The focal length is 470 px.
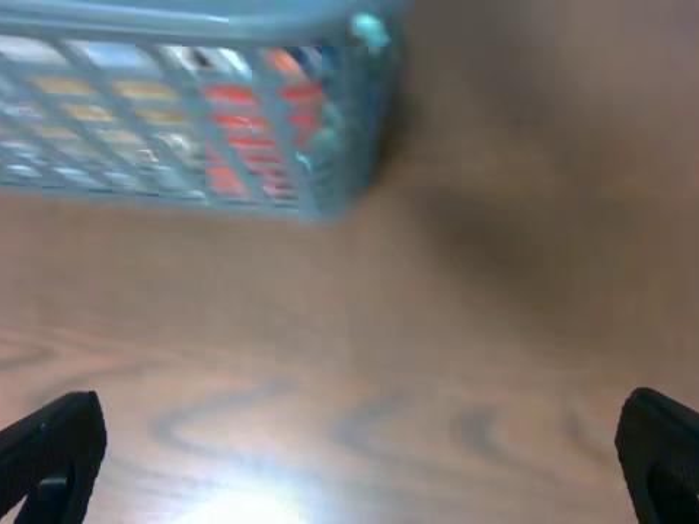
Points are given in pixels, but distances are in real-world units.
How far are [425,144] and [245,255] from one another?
18.6 cm

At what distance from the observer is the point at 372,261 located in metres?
0.39

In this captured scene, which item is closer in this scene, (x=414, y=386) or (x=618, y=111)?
(x=414, y=386)

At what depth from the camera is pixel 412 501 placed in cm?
33.9

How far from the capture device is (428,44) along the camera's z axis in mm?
451

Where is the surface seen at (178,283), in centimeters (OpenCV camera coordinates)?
(-14.2, 1.7, 39.6)

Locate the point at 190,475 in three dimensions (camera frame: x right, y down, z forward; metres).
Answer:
(-0.118, 0.158, 0.353)

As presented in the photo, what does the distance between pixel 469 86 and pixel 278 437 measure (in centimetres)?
34.7

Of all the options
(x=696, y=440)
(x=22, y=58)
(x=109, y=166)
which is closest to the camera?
(x=696, y=440)

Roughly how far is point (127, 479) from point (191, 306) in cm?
13.6

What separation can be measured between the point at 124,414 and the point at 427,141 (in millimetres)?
336

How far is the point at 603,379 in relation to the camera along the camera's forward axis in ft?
1.16

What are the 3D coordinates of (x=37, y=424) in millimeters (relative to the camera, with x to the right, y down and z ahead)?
(-51, 27, 79)

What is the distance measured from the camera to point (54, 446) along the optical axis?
0.267 ft

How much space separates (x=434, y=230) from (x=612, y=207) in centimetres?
15.3

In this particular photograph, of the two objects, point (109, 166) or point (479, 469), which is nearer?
point (109, 166)

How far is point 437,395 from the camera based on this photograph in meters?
0.36

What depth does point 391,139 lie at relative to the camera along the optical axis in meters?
0.42

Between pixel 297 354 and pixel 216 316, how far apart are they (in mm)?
74

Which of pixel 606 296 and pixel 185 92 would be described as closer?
pixel 185 92

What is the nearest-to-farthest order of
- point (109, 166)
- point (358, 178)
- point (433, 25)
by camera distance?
point (109, 166)
point (358, 178)
point (433, 25)

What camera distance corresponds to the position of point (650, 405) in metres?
0.08

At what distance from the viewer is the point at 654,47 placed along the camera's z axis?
436 millimetres
